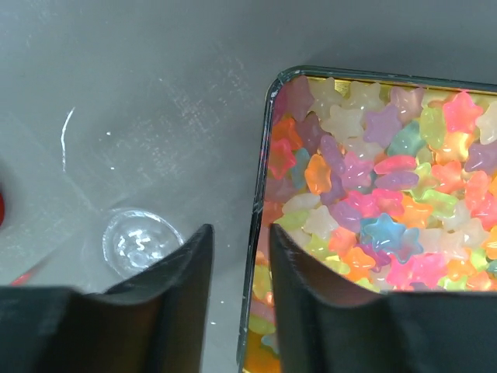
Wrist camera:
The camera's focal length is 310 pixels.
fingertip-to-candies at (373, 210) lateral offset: right 74 mm
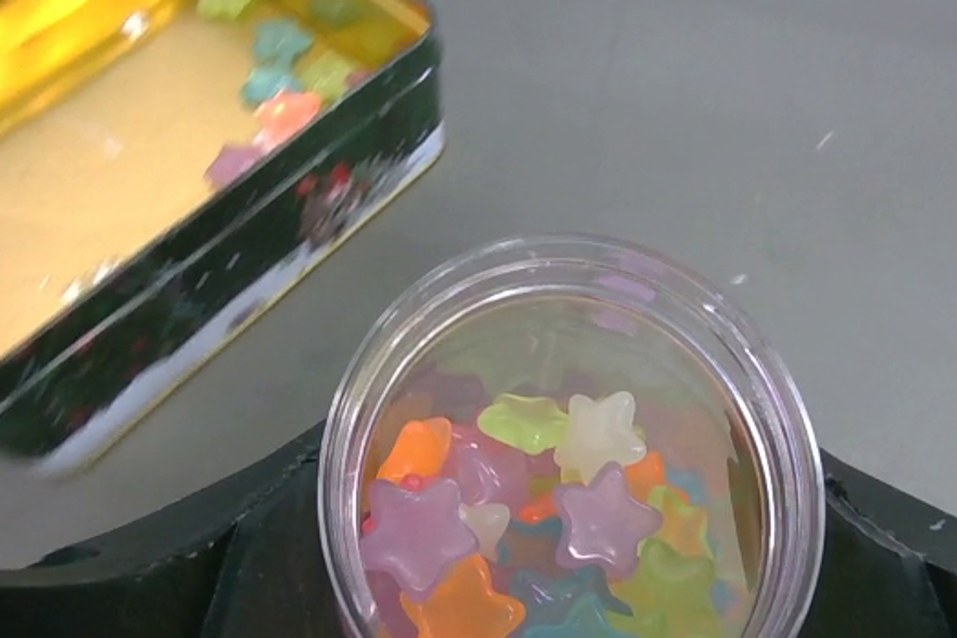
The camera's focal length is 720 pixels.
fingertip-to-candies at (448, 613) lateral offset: left 16 mm
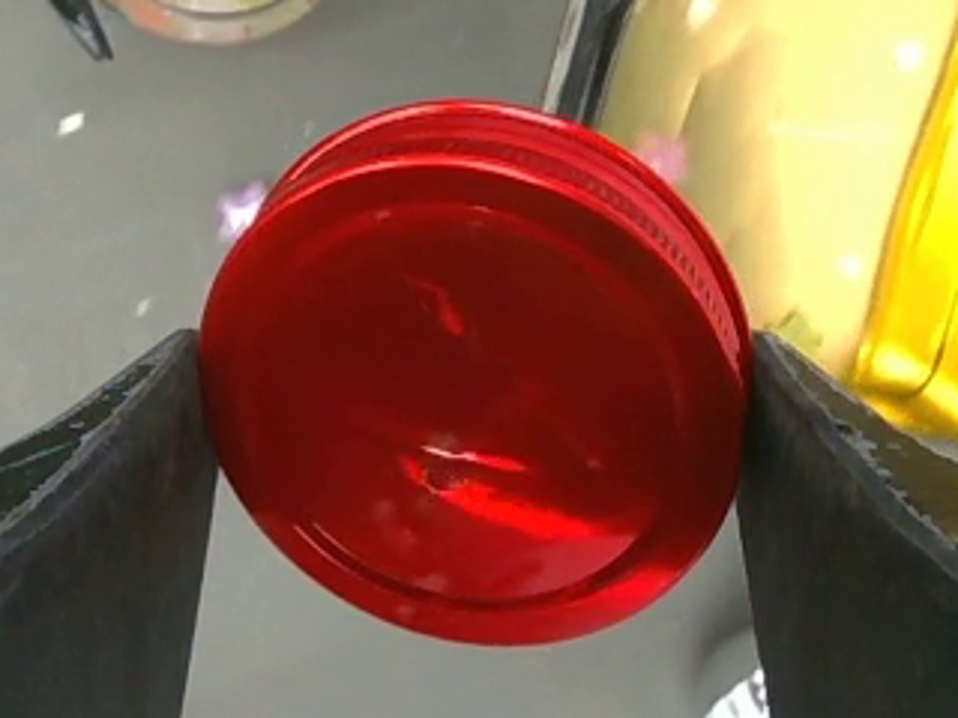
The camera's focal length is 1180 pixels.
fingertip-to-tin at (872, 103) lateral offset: right 131 mm
